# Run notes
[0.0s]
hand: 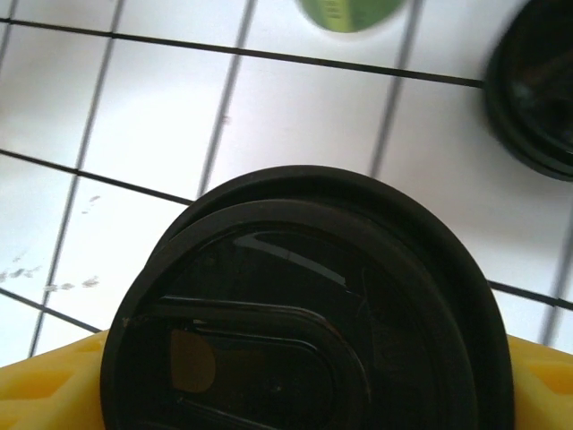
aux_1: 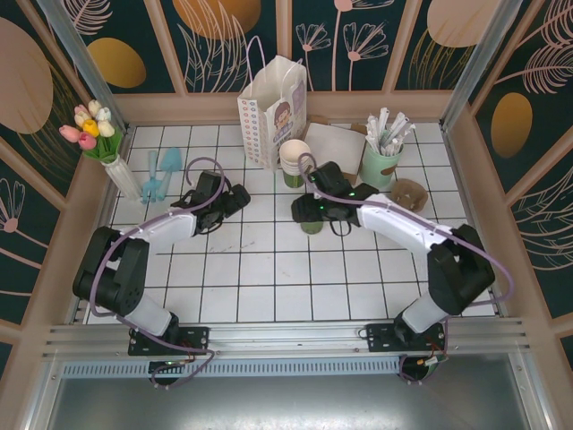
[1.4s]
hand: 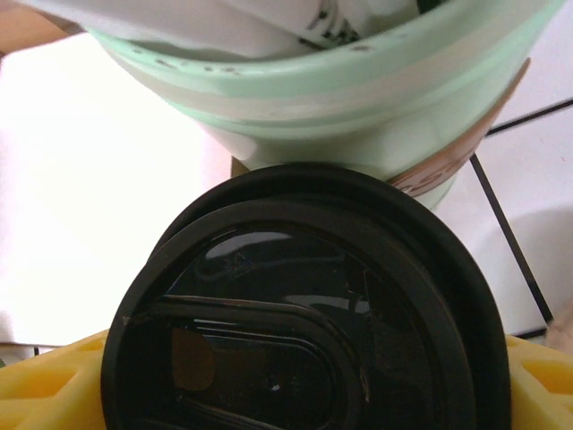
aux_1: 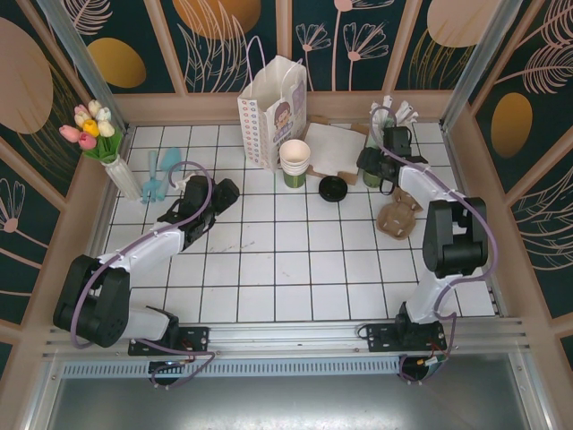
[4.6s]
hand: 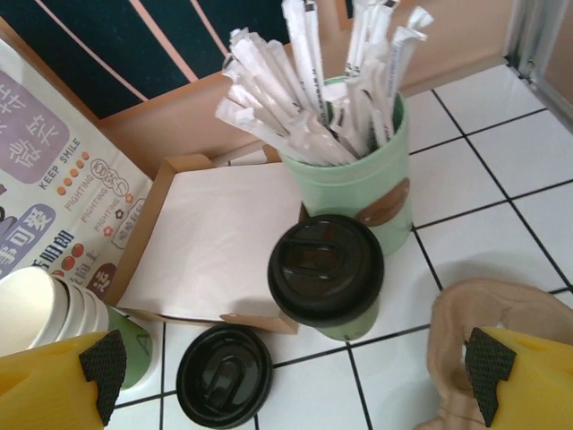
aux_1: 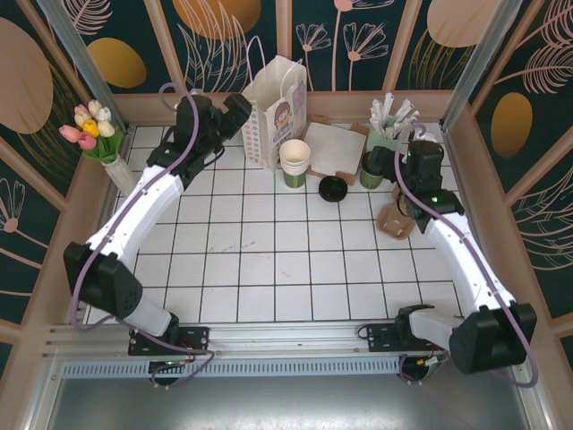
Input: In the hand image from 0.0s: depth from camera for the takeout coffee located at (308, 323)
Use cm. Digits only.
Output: 6.7
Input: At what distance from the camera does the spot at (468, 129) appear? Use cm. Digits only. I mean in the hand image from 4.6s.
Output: 42.4
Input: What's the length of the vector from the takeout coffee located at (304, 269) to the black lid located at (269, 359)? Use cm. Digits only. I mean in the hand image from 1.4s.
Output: 1.9
